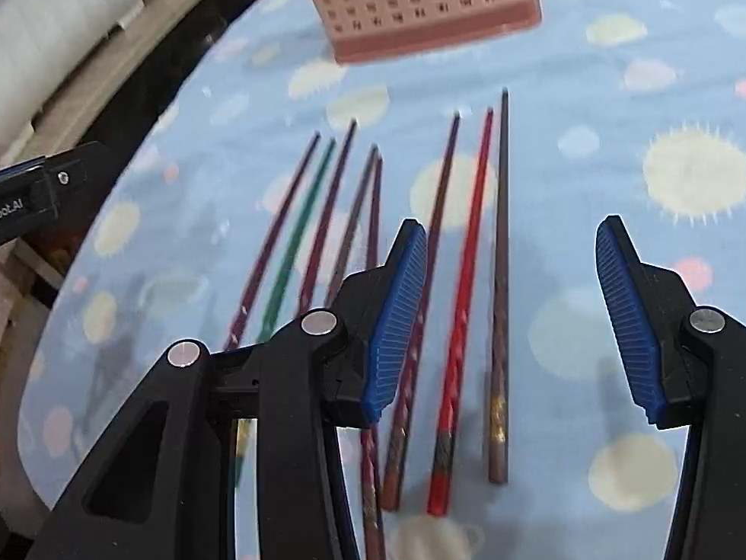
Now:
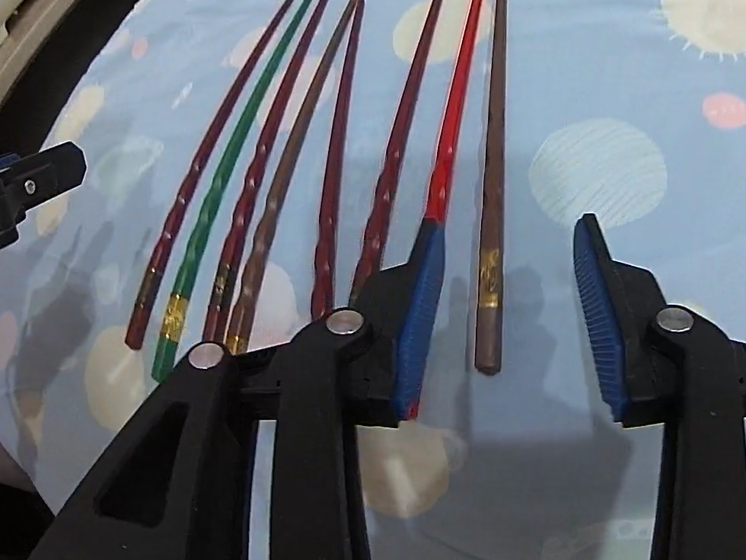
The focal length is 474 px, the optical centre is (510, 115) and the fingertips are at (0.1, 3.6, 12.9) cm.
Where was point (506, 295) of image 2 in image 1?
[511, 432]
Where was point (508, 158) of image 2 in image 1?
[511, 323]
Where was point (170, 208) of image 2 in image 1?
[224, 343]
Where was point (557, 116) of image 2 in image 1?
[552, 286]
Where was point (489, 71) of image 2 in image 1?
[495, 241]
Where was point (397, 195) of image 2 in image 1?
[423, 352]
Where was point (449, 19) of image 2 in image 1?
[458, 184]
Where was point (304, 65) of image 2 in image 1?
[333, 220]
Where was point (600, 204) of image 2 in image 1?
[586, 360]
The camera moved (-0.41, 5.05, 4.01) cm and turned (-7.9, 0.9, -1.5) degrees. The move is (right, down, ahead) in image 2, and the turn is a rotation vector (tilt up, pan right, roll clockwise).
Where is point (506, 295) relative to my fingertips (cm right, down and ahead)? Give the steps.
In image 1: (511, 432)
Lens distortion: too large to triangulate
Estimated depth ~ 14.3 cm
Right of the camera ~ -0.1 cm
Down from the camera ~ 5.7 cm
From the fingertips = (right, down, depth) - fingertips = (-0.1, 5.7, 14.3) - (0.1, 3.6, 12.9) = (-0.2, 2.1, 1.4) cm
Between the fingers? no
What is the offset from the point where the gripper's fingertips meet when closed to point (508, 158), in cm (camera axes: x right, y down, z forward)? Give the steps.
In image 1: (511, 323)
Lens distortion: too large to triangulate
Estimated depth ~ 17.6 cm
Right of the camera = (x - centre x) * depth / focal length = (508 - 510) * 17.6 / 474 = -0.1 cm
Down from the camera = (y - centre y) * depth / focal length = (158 - 115) * 17.6 / 474 = 1.6 cm
From the fingertips = (right, down, depth) - fingertips = (-0.1, 1.6, 17.6) - (0.1, 3.6, 12.9) = (-0.2, -2.0, 4.7) cm
Between the fingers? no
